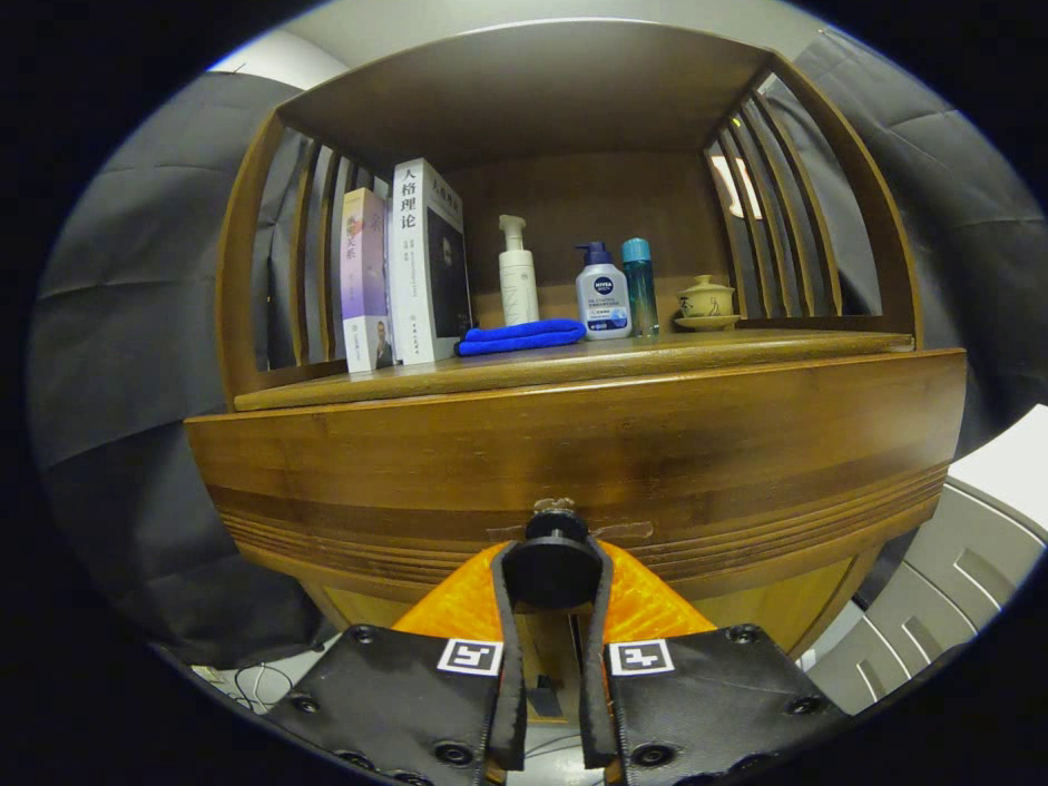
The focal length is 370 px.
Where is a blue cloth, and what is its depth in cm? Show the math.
Location: (559, 331)
Opposite edges: (460, 343), (585, 328)
Size in pixels = √((585 - 460)² + (343 - 328)²) = 126 px
Real size ≈ 13.4 cm
Depth = focal length × real size / size in pixels = 370 × 13.4 / 126 = 39.3 cm
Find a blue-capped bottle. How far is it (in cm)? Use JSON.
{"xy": [634, 249], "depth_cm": 41.0}
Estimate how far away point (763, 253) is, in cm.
38.6
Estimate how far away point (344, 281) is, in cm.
31.8
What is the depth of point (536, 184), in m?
0.486
